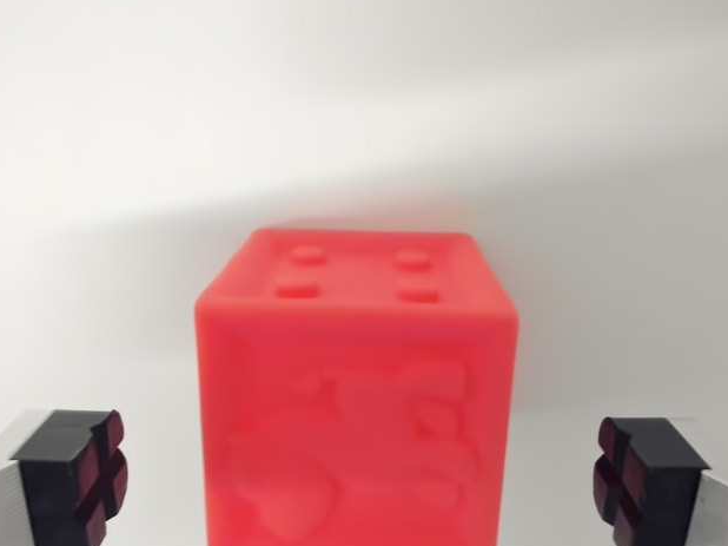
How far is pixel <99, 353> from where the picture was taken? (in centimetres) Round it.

About 15 centimetres.

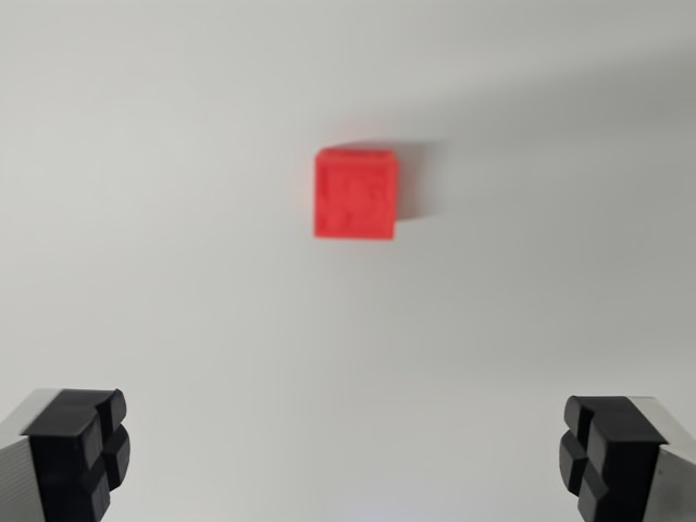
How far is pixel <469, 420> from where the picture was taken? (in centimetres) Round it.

About 46 centimetres.

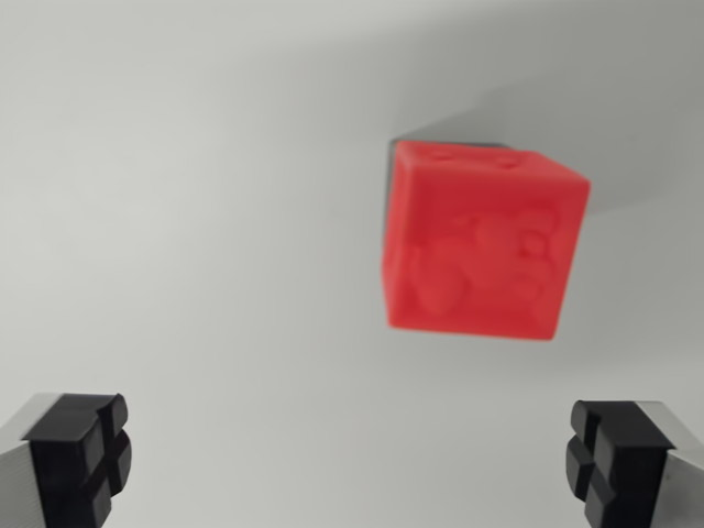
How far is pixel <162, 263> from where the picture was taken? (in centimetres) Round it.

About 29 centimetres.

